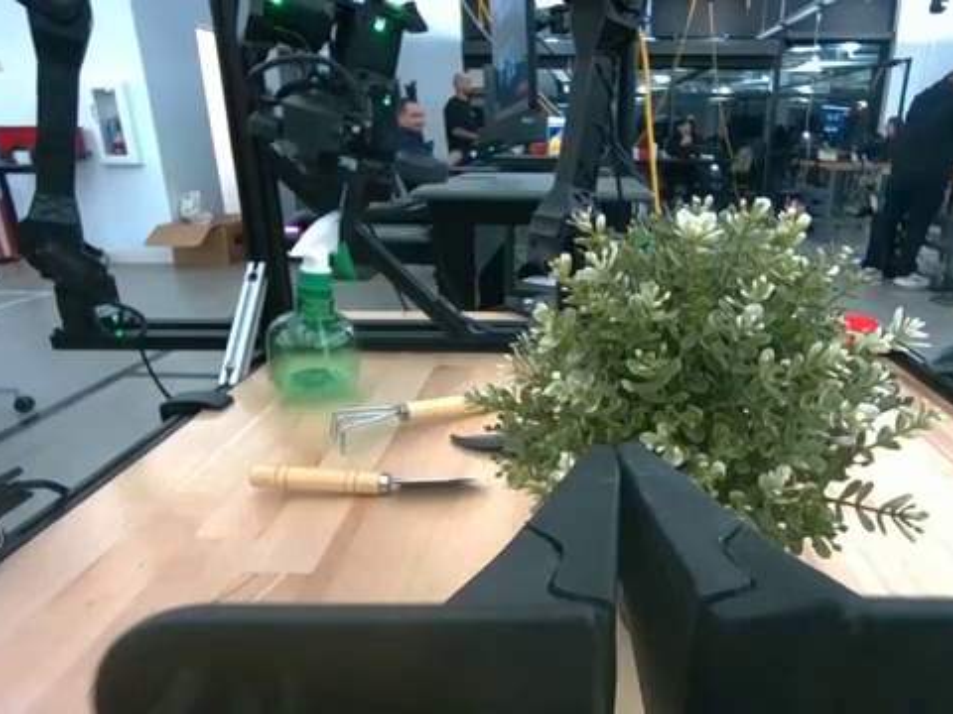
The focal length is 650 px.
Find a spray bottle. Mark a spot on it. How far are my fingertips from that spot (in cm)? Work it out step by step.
Where the fingertips would meet: at (617, 471), depth ≈ 10.9 cm
Spray bottle: at (314, 359), depth ≈ 60.5 cm
Forward = object depth − fingertip depth = 60.5 − 10.9 = 49.6 cm
Right of the fingertips ≈ -23.6 cm
Down from the fingertips ≈ -2.0 cm
Total distance = √(forward² + right² + down²) = √(49.6² + (-23.6)² + (-2.0)²) = 55.0 cm
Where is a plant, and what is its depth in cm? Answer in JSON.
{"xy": [693, 357], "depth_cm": 24.3}
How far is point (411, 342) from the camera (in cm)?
77.1
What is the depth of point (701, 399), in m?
0.244
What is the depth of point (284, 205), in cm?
73.3
